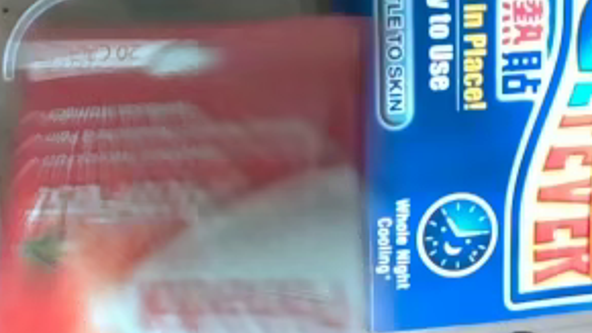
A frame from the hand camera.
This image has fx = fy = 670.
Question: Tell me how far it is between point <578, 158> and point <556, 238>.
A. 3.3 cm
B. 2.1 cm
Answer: B. 2.1 cm

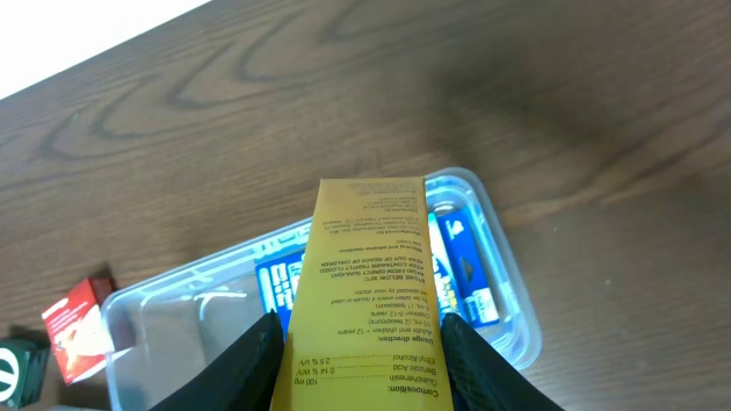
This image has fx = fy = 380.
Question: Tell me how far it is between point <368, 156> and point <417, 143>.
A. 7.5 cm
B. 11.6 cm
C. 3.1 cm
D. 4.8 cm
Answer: D. 4.8 cm

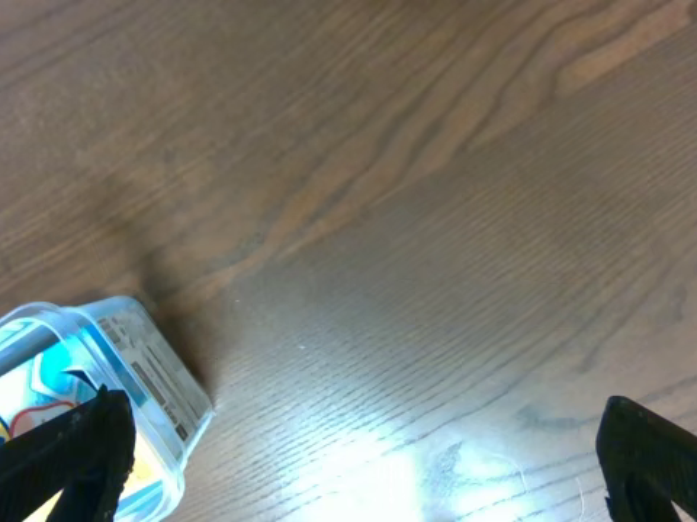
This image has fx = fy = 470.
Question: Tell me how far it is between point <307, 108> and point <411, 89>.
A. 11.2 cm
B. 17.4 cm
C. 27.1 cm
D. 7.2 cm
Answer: D. 7.2 cm

